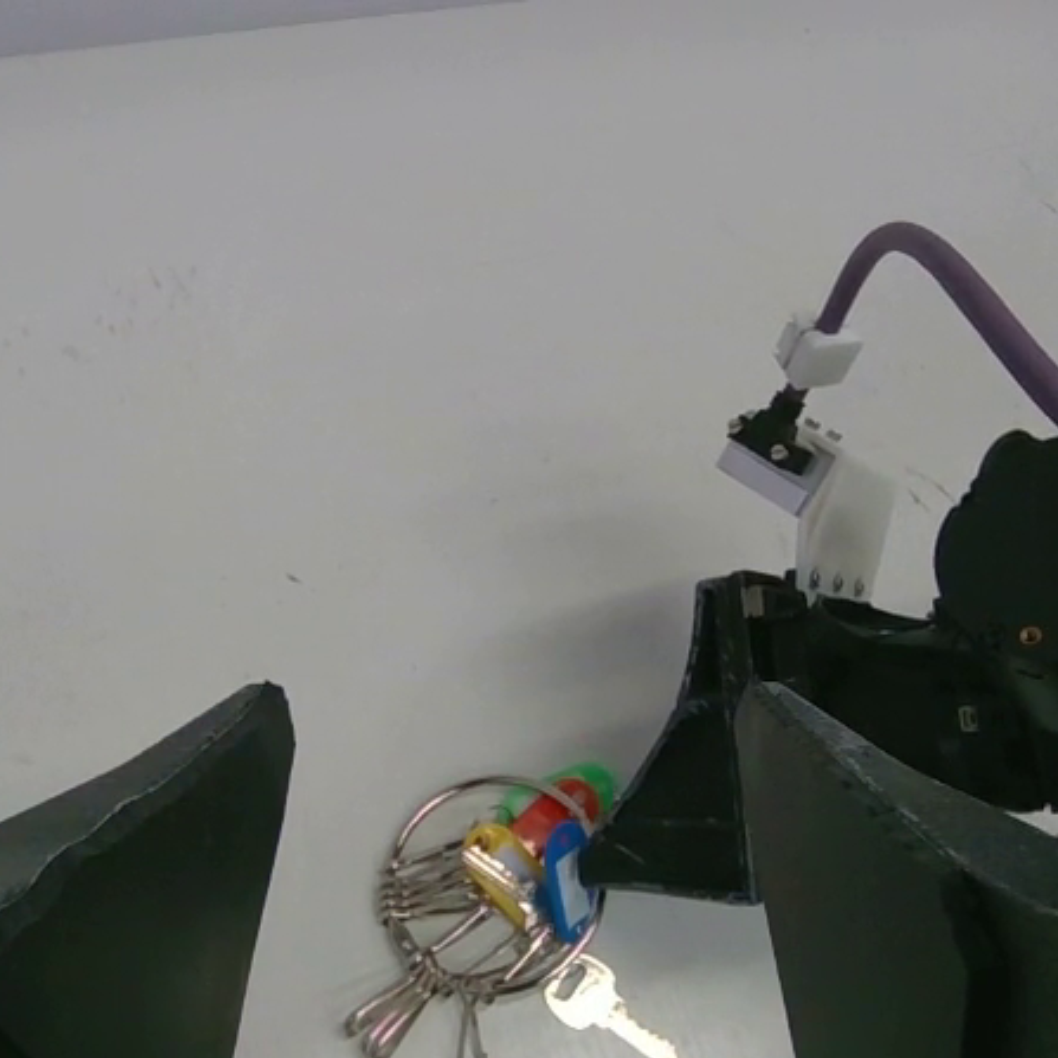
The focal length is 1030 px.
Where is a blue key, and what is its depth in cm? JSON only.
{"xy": [571, 900], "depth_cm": 38.6}
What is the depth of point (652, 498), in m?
0.497
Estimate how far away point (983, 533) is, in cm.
23.3
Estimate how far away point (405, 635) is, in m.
0.447
